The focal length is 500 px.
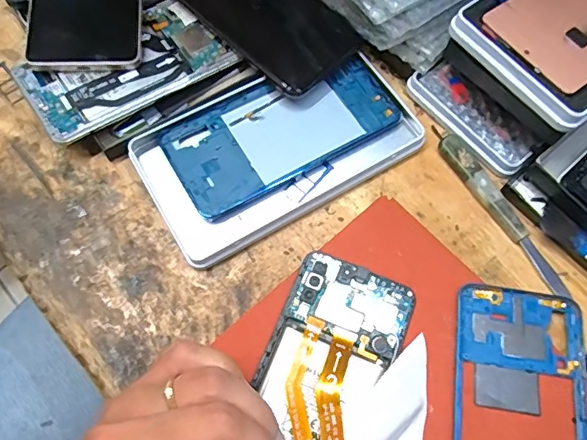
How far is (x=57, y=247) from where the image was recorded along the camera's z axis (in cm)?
31.0

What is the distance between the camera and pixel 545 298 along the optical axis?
30.4cm

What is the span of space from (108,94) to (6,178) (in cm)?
8.8

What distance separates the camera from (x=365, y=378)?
0.28 metres

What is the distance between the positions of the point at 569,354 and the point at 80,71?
1.172ft

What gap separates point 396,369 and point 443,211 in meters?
0.11

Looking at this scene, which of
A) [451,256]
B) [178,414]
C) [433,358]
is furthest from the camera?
[451,256]

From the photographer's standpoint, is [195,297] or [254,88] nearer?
[195,297]

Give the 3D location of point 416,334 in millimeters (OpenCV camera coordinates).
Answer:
(73, 67, 293)

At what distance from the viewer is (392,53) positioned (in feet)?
1.14

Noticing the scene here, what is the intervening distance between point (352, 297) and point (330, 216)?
59 mm

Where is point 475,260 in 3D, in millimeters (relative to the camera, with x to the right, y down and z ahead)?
(118, 26, 320)

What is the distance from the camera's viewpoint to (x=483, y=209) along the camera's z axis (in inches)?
13.00

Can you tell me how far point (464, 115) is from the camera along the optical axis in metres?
0.34

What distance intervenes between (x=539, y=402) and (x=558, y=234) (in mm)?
105

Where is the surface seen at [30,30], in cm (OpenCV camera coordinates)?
(-17.9, -12.9, 33.7)

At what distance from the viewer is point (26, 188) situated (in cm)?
32.6

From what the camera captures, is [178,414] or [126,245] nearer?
[178,414]

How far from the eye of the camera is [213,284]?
30.8cm

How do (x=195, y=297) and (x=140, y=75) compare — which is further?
(x=140, y=75)

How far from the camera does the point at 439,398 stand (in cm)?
28.1

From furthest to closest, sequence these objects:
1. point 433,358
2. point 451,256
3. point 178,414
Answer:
point 451,256 > point 433,358 > point 178,414
